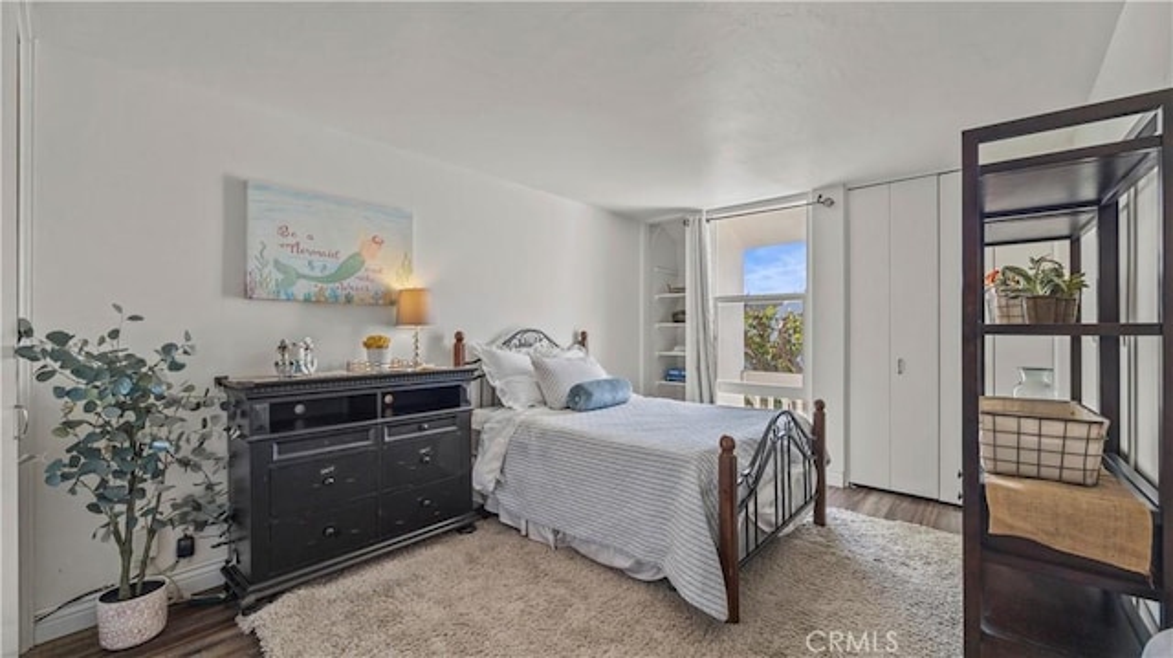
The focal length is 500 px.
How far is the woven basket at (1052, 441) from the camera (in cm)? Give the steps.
Opposite edges: (979, 430), (1104, 446)
True size: about 33.8 cm
Size in pixels = sqrt((1104 - 979)^2 + (446 - 430)^2) = 126 px
Distance = focal length * true size / size in pixels = 500 * 33.8 / 126 = 134.1 cm
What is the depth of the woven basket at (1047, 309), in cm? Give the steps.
Opposite edges: (1024, 309), (1078, 309)
True size: about 14.6 cm
Size in pixels = 1078 - 1024 = 54 px
Distance = focal length * true size / size in pixels = 500 * 14.6 / 54 = 135.2 cm
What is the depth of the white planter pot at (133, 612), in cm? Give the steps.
Opposite edges: (96, 613), (168, 613)
True size: about 29.0 cm
Size in pixels = 168 - 96 = 72 px
Distance = focal length * true size / size in pixels = 500 * 29.0 / 72 = 201.4 cm
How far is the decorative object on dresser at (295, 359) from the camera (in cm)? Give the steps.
Opposite edges: (273, 361), (317, 361)
True size: about 23.2 cm
Size in pixels = 317 - 273 = 44 px
Distance = focal length * true size / size in pixels = 500 * 23.2 / 44 = 263.6 cm
